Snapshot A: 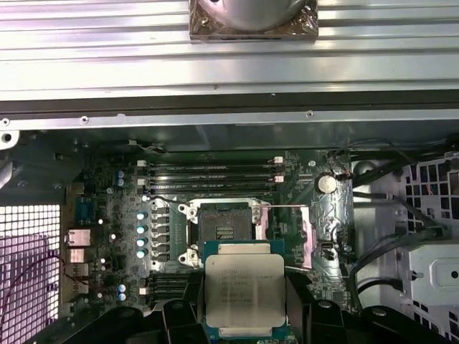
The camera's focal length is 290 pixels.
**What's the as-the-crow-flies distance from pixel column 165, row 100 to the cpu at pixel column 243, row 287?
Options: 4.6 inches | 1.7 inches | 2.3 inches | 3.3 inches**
4.6 inches

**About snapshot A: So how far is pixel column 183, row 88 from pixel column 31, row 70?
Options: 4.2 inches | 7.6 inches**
7.6 inches

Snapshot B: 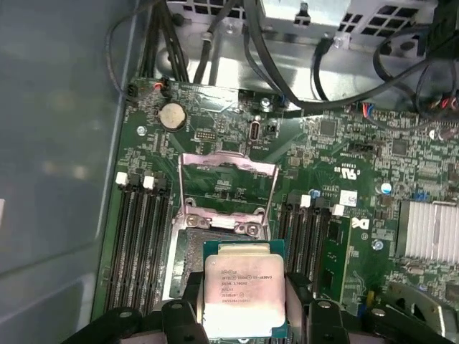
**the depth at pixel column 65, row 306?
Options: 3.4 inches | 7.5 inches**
7.5 inches

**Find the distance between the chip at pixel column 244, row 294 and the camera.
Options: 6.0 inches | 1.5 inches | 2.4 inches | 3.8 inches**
6.0 inches

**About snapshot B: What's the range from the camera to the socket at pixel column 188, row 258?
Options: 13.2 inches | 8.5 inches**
8.5 inches

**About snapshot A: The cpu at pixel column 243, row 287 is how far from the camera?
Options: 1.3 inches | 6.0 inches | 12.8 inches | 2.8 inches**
6.0 inches

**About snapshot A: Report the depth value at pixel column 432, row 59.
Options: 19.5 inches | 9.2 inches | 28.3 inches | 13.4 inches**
13.4 inches

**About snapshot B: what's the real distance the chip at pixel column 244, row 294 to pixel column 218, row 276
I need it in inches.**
0.6 inches

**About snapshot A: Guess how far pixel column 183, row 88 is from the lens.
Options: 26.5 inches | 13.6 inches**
13.6 inches

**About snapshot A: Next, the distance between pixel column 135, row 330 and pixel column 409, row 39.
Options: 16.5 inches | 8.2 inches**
16.5 inches

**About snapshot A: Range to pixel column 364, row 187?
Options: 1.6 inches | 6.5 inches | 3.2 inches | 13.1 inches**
13.1 inches

